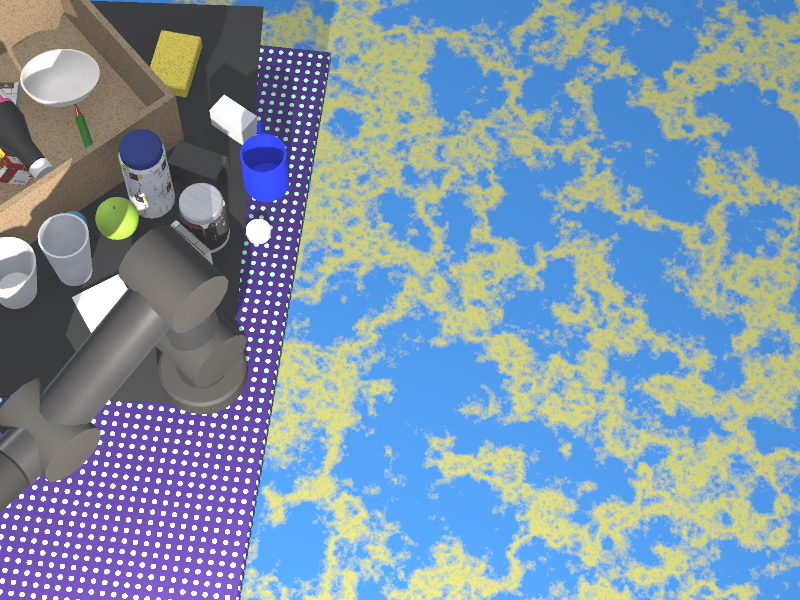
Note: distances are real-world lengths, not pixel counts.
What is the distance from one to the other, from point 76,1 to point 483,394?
40.54 inches

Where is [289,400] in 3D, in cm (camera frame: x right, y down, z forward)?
(-19.3, 17.6, 333.3)

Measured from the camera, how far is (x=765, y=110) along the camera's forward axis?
11.787 ft

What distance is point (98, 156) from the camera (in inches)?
104.67

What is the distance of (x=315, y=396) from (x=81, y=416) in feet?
3.20

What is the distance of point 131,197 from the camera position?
2.69 m

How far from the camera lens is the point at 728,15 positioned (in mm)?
3687

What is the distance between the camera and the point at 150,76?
2691 mm

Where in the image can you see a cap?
(258, 231)

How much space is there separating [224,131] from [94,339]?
0.53 meters

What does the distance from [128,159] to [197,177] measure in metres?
0.14

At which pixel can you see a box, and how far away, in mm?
(198, 166), 2709 mm

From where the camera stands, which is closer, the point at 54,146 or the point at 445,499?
the point at 54,146

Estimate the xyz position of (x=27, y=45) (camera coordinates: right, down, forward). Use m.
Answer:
(-0.558, -0.381, 2.854)

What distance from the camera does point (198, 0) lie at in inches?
145.82

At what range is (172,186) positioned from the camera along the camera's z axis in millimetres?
2706

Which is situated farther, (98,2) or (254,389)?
(98,2)

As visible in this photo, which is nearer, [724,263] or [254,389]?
[254,389]

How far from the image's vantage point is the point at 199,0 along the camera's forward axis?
370.4 cm
